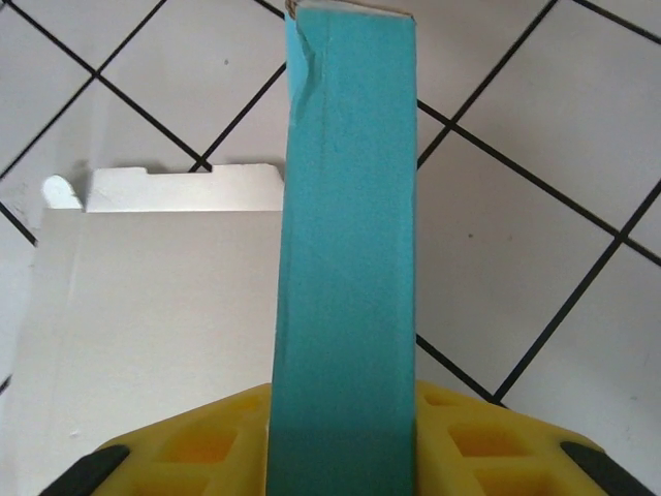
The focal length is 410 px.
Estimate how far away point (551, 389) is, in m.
0.19
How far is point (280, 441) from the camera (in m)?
0.07
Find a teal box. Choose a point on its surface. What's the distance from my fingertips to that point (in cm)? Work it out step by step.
Where the fingertips would meet: at (339, 402), depth: about 9.3 cm
Teal box: at (343, 402), depth: about 6.9 cm
Forward = object depth - fingertip depth = 6.9 - 9.3 = -2.4 cm
Right of the fingertips: about 0.0 cm
Down from the fingertips: about -0.9 cm
Straight-line distance = sqrt(forward^2 + right^2 + down^2) = sqrt((-2.4)^2 + 0.0^2 + (-0.9)^2) = 2.6 cm
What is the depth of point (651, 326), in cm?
18.5
